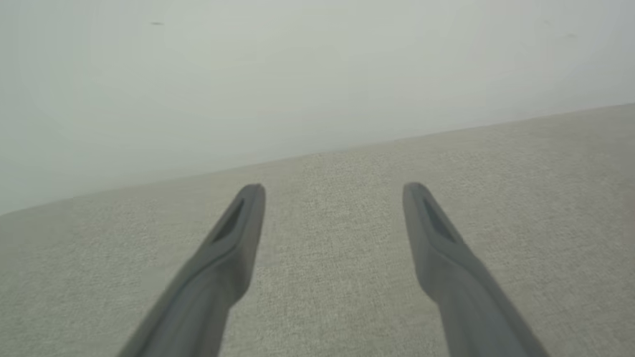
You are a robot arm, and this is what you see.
<question>What's the straight distance from pixel (400, 307) over to pixel (112, 205), in centimetres?</question>
<answer>A straight line from pixel (400, 307) to pixel (112, 205) would be 32.9 cm long.</answer>
<question>camera to pixel (400, 307) longer than camera to pixel (327, 73)? Answer yes or no.</question>
<answer>No</answer>
<question>Please report the distance between the lens and pixel (609, 86). Use centimetres.</question>
<answer>From the lens, pixel (609, 86) is about 59.5 cm away.</answer>
